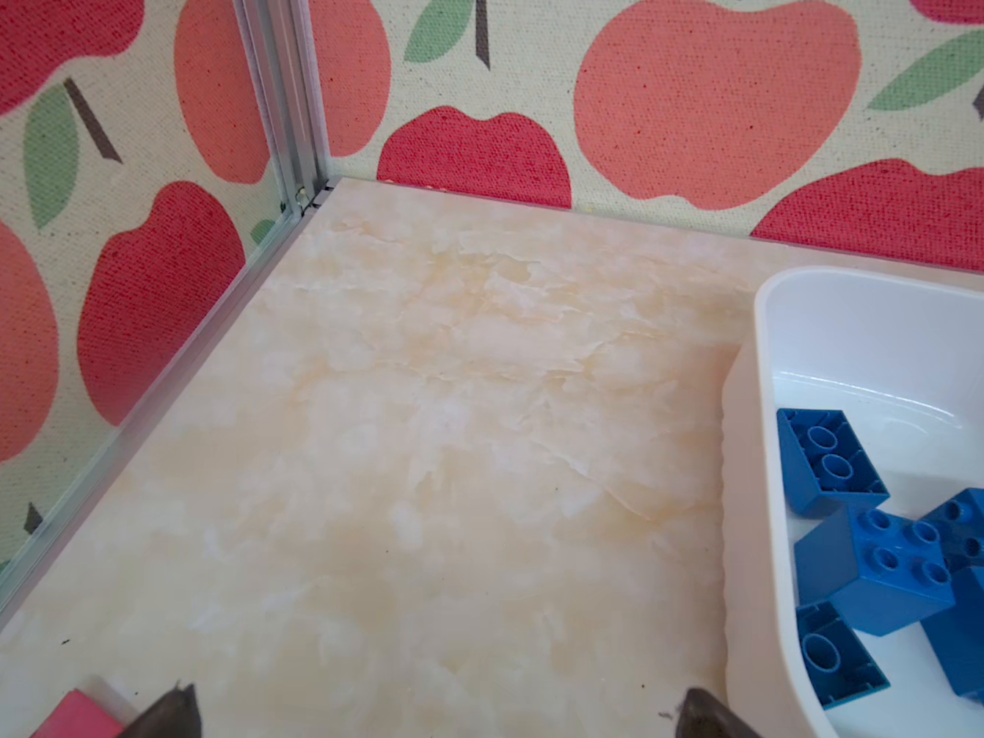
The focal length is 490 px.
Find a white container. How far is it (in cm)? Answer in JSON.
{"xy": [982, 392], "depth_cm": 26.0}
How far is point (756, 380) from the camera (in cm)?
21.5
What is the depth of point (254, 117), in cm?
42.4
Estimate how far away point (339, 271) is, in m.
0.363
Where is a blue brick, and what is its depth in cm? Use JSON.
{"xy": [869, 566], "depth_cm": 18.9}
